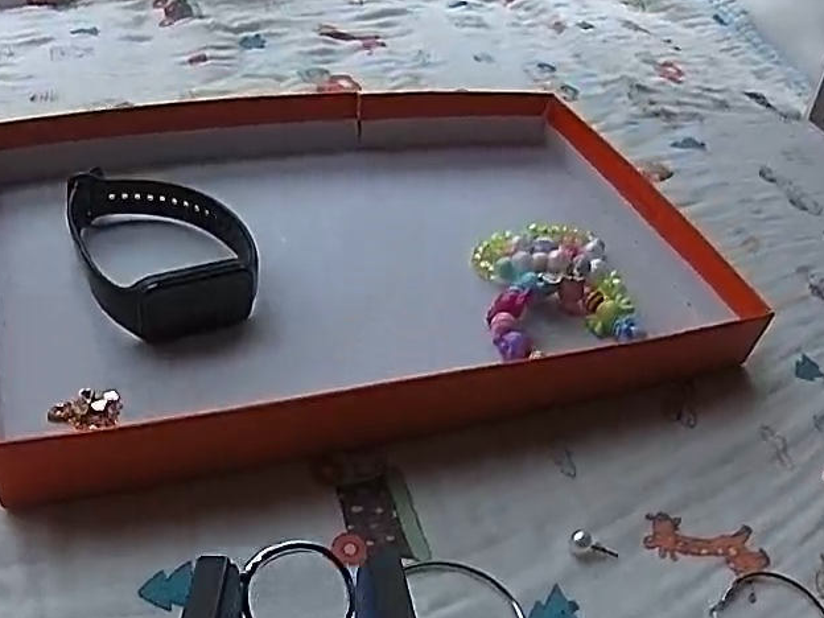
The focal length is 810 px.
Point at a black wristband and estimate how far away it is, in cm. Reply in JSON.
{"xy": [202, 297], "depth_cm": 28.3}
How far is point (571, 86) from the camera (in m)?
0.494
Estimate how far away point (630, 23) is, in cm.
59.8
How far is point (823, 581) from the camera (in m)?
0.237
